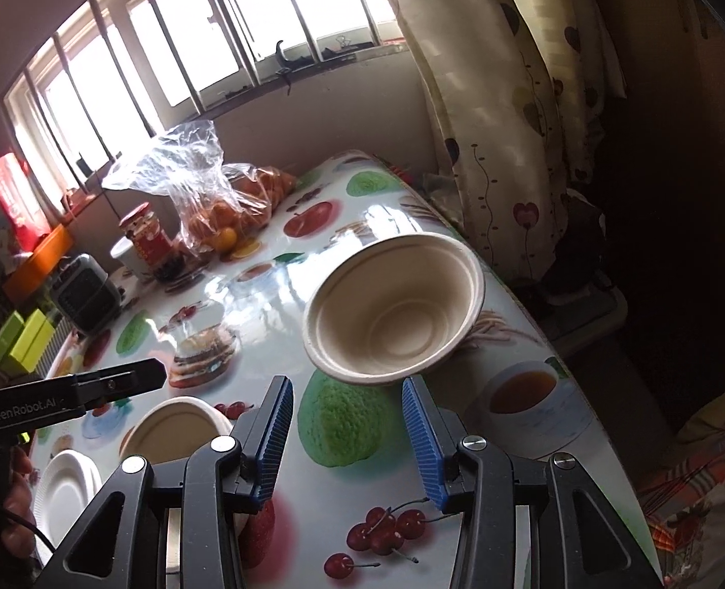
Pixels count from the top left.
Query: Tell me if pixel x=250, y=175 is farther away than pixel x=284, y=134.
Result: no
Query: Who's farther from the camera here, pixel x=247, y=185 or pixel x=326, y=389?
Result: pixel x=247, y=185
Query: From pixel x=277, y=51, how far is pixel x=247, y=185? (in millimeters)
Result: 386 millimetres
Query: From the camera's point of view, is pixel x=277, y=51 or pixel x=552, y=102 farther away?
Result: pixel x=277, y=51
